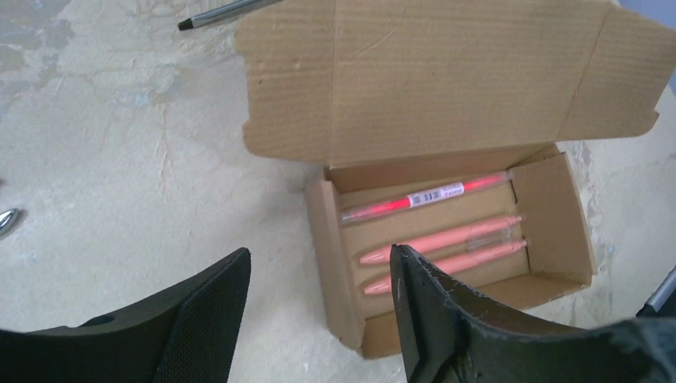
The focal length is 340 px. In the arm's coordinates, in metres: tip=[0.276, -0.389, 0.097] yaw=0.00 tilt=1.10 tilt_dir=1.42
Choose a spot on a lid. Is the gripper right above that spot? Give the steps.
Lid: at (388, 79)
Where the gripper would land: (293, 259)
Gap right in the image ≈ 0.031 m
Gap up in the image ≈ 0.087 m
Image right, in the arm's axes = (cos(yaw), sin(yaw)) = (cos(0.00), sin(0.00)) = (1.000, 0.000)
Image up, in the arm's axes = (-sin(yaw), cos(yaw)) = (0.000, 1.000)
Move = gap right * image right + gap up * image up = 0.031 * (1.000, 0.000) + 0.087 * (0.000, 1.000) = (0.031, 0.087) m
Goal = tip + move = (0.276, -0.389) + (0.031, 0.087) = (0.307, -0.302) m
Distance to move = sqrt(0.031^2 + 0.087^2) = 0.092 m
Lined up (within 0.02 m)? 0.092 >= 0.02, so no
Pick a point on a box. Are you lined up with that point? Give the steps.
Box: at (421, 93)
Where the gripper would land: (293, 259)
Gap right in the image ≈ 0.053 m
Gap up in the image ≈ 0.085 m
Image right, in the arm's axes = (cos(yaw), sin(yaw)) = (cos(0.00), sin(0.00)) = (1.000, 0.000)
Image up, in the arm's axes = (-sin(yaw), cos(yaw)) = (0.000, 1.000)
Move = gap right * image right + gap up * image up = 0.053 * (1.000, 0.000) + 0.085 * (0.000, 1.000) = (0.053, 0.085) m
Goal = tip + move = (0.276, -0.389) + (0.053, 0.085) = (0.329, -0.304) m
Distance to move = sqrt(0.053^2 + 0.085^2) = 0.100 m
Lined up (within 0.02 m)? 0.100 >= 0.02, so no
